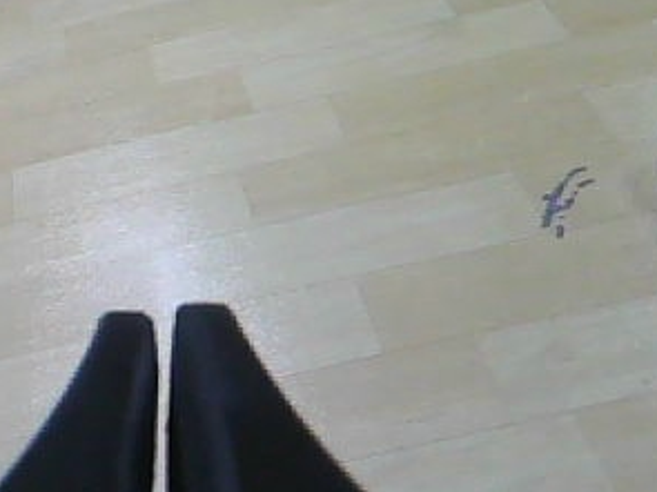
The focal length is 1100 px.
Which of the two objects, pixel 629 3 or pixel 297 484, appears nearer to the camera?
pixel 297 484

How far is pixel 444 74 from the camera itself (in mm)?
1615

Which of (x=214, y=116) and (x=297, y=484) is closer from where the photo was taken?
(x=297, y=484)

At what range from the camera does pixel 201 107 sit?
5.305 feet

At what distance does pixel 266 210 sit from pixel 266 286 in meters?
0.132

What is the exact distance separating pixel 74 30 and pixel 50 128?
27.4cm

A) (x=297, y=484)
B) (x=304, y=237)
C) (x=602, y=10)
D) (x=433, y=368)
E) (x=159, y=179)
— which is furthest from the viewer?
(x=602, y=10)

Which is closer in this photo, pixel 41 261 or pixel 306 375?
pixel 306 375

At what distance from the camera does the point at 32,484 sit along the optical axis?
84 millimetres

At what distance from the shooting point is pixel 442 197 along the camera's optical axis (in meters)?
1.431

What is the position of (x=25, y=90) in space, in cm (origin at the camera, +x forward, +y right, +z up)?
(169.5, -47.7, 24.3)

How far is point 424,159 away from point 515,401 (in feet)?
1.299

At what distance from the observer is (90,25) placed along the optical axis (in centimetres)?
182.1

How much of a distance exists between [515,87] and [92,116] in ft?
2.012

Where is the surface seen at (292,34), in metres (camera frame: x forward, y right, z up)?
(1.735, -0.053, 0.334)

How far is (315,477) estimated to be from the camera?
8.7 cm

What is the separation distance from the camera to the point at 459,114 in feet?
5.073

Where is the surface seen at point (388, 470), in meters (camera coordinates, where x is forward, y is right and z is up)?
(1.154, 0.056, -0.220)

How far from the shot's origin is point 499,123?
1.526 meters

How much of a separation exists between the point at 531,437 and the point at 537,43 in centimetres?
68.5

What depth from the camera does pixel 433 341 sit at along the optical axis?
4.151 feet

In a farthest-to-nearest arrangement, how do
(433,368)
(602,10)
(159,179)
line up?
1. (602,10)
2. (159,179)
3. (433,368)

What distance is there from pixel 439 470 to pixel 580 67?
691 millimetres
